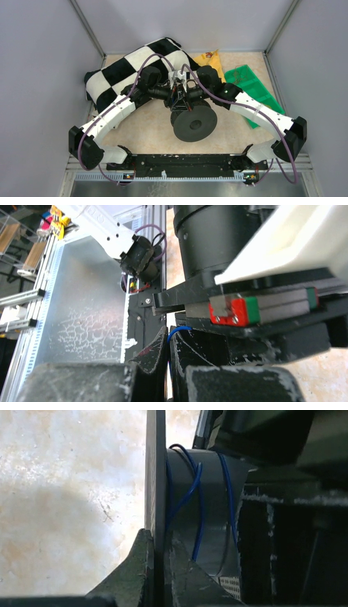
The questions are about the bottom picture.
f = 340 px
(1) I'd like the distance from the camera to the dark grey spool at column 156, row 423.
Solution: Around 123 mm.
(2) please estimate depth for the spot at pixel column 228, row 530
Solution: Around 173 mm.
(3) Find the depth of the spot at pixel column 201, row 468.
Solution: Around 172 mm.
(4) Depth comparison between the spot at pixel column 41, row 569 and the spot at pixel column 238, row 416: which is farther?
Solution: The spot at pixel column 41, row 569.
